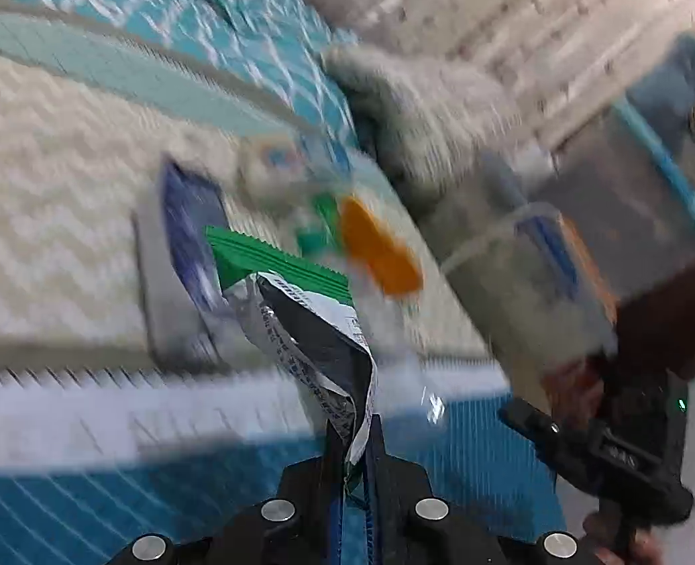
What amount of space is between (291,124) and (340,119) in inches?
9.21

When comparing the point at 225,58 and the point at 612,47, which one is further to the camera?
the point at 612,47

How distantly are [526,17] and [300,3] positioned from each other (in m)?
0.922

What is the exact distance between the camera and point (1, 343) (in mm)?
143

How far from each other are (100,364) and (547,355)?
76.8 centimetres

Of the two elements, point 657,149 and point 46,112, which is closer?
point 46,112

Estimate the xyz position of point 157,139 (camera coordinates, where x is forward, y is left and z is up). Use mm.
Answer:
(337, 173, 136)

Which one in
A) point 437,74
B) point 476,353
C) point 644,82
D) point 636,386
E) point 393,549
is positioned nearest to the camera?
point 393,549

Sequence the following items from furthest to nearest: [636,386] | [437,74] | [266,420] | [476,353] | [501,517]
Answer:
[437,74], [476,353], [501,517], [636,386], [266,420]

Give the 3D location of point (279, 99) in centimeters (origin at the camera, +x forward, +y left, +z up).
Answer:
(62.6, 11.1, 30.2)

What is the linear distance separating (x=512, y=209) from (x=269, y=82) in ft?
1.595

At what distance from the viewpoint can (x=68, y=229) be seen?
213 millimetres

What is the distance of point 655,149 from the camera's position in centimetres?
59.3

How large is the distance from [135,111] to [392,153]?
554 mm

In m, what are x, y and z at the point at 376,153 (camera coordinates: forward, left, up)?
(0.881, -0.063, 0.286)

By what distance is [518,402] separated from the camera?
27.8 cm

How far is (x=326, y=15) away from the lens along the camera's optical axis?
1506mm

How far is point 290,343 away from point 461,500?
0.303 metres

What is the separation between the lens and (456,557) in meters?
0.058

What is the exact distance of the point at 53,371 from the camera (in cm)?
15.7

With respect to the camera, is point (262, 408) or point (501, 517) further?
point (501, 517)

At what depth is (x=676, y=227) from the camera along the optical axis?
2.006ft

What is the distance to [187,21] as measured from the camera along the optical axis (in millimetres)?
683
